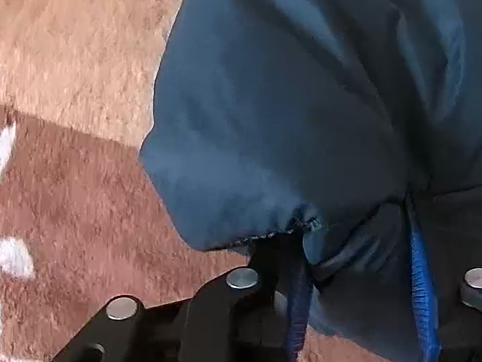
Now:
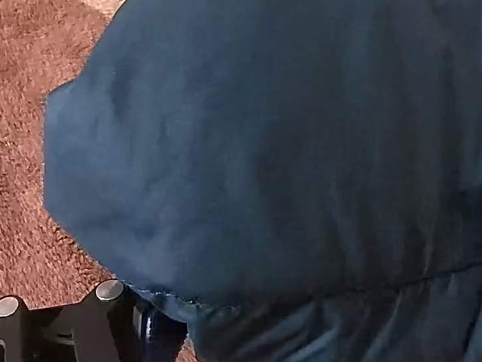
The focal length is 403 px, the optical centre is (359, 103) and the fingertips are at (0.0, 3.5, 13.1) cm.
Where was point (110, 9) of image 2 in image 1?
[121, 134]
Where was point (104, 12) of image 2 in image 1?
[116, 139]
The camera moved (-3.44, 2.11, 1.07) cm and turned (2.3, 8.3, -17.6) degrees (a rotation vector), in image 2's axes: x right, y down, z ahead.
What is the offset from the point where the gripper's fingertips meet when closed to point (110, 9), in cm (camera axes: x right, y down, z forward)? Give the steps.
Match in image 1: (121, 134)
Lens distortion: large, but it mostly cancels out here
Corrected for the turn = (121, 134) rotated by (-2.3, -8.3, 17.6) degrees = (34, 63)
Shift in x = 34 - 110 = -76 px
Pixels from centre = 34 - 359 = -325 px
Depth = (focal length × move right - pixels from centre × move ahead) / shift = (403 × (-3.44) - (-325) × 1.07) / (-76) = (-1386.32 - (-347.75)) / (-76) = -1038.57 / (-76) = 13.7 cm
Right of the camera ≈ -10.0 cm
Down from the camera ≈ -3.8 cm
From the fingertips = (right, down, depth) - fingertips = (-10.0, -3.8, 13.7) - (0.0, 3.5, 13.1) = (-10.0, -7.3, 0.6) cm
Between the fingers? no
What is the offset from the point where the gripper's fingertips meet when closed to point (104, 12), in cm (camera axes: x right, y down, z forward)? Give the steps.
Match in image 1: (116, 139)
Lens distortion: large, but it mostly cancels out here
Corrected for the turn = (116, 139) rotated by (-2.3, -8.3, 17.6) degrees = (27, 67)
Shift in x = 27 - 104 = -77 px
Pixels from centre = 27 - 359 = -332 px
Depth = (focal length × move right - pixels from centre × move ahead) / shift = (403 × (-3.44) - (-332) × 1.07) / (-77) = (-1386.32 - (-355.24)) / (-77) = -1031.08 / (-77) = 13.4 cm
Right of the camera ≈ -10.1 cm
Down from the camera ≈ -3.6 cm
From the fingertips = (right, down, depth) - fingertips = (-10.1, -3.6, 13.4) - (0.0, 3.5, 13.1) = (-10.1, -7.1, 0.3) cm
Between the fingers? no
